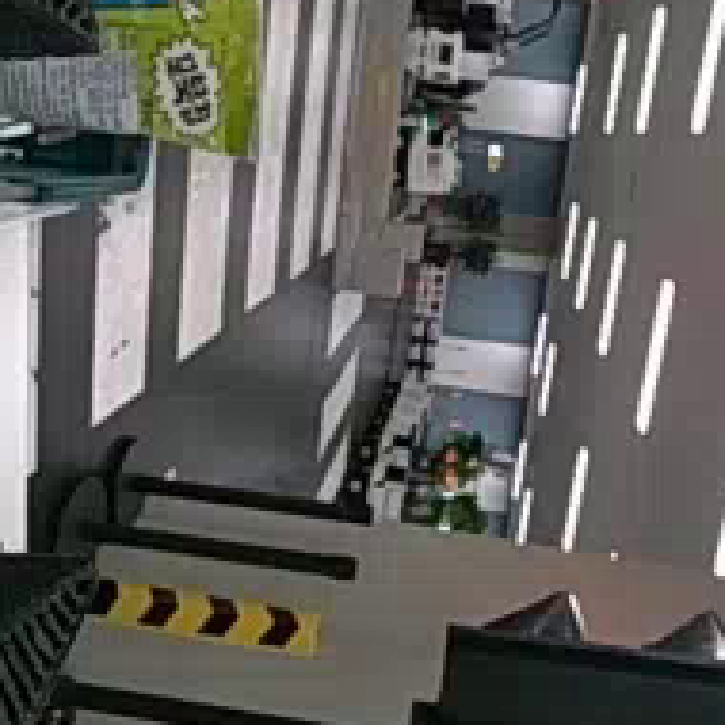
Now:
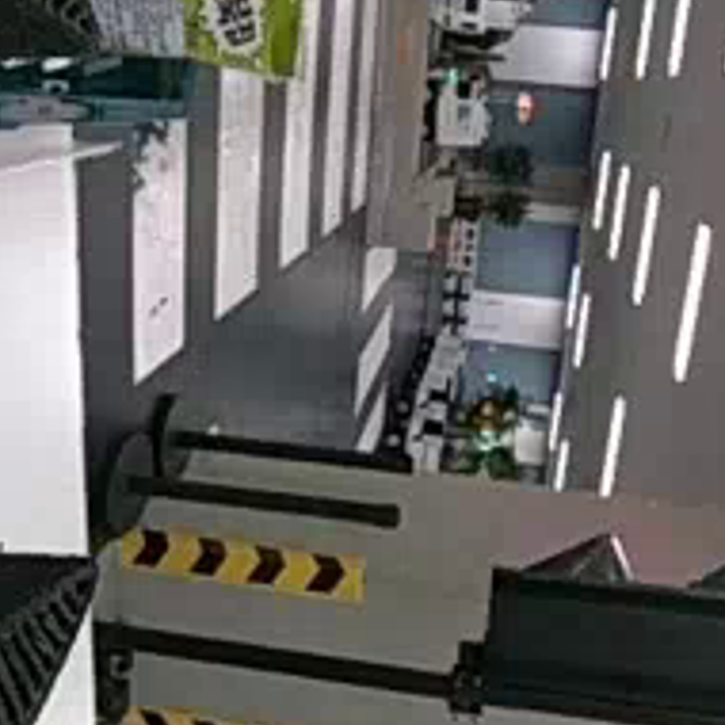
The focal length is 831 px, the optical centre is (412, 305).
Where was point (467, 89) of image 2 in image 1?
[439, 138]
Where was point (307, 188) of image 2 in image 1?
[275, 234]
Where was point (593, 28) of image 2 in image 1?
[564, 82]
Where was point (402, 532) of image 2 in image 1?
[358, 585]
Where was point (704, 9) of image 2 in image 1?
[670, 70]
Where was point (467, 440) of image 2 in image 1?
[430, 487]
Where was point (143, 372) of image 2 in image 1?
[99, 415]
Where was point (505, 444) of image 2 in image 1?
[468, 492]
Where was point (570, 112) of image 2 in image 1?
[540, 162]
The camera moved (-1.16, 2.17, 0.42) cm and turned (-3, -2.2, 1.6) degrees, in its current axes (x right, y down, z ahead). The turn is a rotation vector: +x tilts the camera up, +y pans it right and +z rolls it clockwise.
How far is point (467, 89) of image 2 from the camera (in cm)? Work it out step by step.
Match in image 1: (439, 138)
Lens distortion: small
Without the rotation = (439, 138) rotated by (3, 2.2, -1.6) degrees = (466, 91)
Shift in y = 91 - 89 = 2 px, too small to triangulate
Estimated depth ≈ 932.0 cm
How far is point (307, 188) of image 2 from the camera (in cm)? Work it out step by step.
Match in image 1: (275, 234)
Lens distortion: small
Without the rotation = (275, 234) rotated by (3, 2.2, -1.6) degrees = (304, 194)
Shift in y = 194 - 188 = 6 px, too small to triangulate
Estimated depth ≈ 461.7 cm
